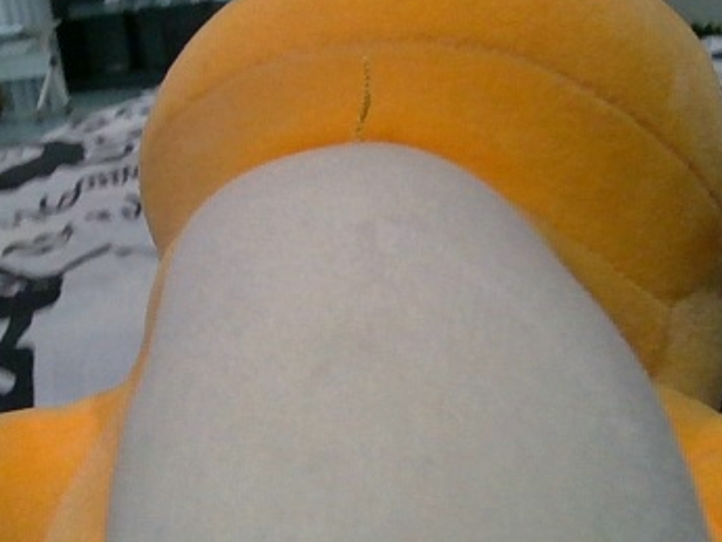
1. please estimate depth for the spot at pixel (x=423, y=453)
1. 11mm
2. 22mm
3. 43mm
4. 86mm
4. 86mm
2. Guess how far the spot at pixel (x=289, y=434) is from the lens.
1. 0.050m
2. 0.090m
2. 0.090m
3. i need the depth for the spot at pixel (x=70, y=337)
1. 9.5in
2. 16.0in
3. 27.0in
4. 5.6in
2. 16.0in
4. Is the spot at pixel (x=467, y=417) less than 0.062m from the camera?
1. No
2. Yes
1. No
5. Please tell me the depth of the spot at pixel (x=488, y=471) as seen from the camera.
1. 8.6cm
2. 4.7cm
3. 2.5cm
1. 8.6cm
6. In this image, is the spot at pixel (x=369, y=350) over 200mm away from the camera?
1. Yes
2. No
2. No
